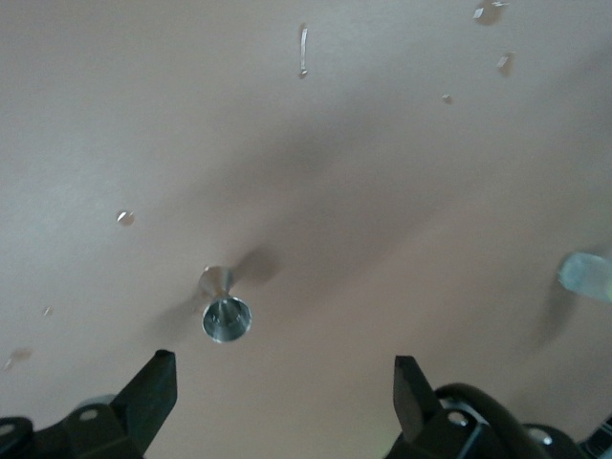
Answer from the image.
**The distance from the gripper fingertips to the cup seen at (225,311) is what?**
~0.214 m

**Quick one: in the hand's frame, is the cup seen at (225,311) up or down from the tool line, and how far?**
down 0.032 m

